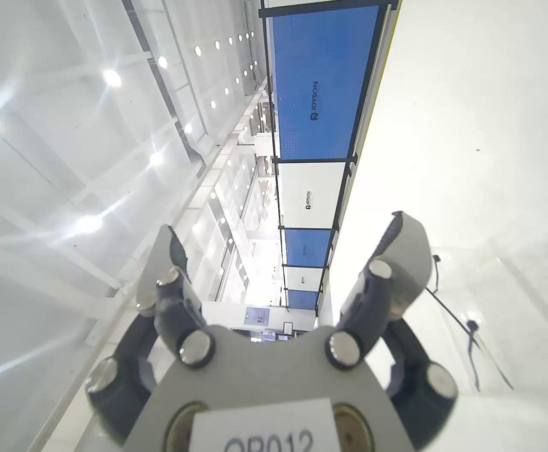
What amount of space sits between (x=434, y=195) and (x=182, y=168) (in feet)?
23.184

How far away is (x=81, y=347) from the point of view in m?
3.540

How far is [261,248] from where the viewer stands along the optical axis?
7511 millimetres

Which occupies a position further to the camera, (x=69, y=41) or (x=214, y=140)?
(x=214, y=140)

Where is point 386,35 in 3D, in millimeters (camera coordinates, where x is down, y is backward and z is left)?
(-1509, -1615, -913)

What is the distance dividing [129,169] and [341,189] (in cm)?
482.1

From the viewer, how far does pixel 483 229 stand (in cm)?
15.4

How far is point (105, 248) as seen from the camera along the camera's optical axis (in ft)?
13.753

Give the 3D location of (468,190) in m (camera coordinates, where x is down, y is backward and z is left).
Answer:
(-0.022, -0.169, -0.166)

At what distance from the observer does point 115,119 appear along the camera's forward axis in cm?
393.6

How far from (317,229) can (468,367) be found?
3.128 meters

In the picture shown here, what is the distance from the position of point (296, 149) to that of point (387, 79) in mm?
2165

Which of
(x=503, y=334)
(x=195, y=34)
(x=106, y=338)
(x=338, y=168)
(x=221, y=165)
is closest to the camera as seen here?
(x=503, y=334)

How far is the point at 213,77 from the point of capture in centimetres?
631.2

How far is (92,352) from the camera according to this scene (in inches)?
146.62

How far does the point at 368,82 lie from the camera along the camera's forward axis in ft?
6.220

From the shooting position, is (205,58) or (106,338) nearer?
(106,338)

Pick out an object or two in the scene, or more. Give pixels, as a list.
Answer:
- zip ties (458, 321)
